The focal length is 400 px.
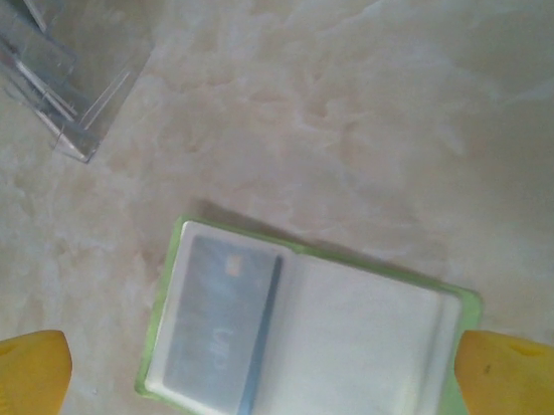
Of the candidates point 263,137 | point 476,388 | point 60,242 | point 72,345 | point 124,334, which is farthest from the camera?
point 60,242

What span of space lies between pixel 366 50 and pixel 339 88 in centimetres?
2.3

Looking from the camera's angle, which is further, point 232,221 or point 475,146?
point 232,221

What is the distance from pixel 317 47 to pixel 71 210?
0.221m

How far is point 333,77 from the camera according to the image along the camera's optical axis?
0.209 meters

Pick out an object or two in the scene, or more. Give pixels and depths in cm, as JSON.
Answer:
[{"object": "table", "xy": [342, 108], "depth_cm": 20.4}]

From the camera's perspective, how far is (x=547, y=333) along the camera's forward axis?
0.153 m

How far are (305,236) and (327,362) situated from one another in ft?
0.200

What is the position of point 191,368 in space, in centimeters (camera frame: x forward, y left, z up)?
(21.5, 4.7, -8.8)

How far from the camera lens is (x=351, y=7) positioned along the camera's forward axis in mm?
208

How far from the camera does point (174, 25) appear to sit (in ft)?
0.891

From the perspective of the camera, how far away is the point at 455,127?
17.7cm

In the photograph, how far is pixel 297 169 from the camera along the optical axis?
21.2cm

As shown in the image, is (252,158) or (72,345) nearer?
(252,158)

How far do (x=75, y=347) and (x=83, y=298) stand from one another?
0.035 meters

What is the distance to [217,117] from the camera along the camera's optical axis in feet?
0.797

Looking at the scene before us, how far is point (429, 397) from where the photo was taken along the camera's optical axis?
16.4 centimetres

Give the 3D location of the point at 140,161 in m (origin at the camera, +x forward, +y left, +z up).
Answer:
(0.271, 0.095, 0.032)
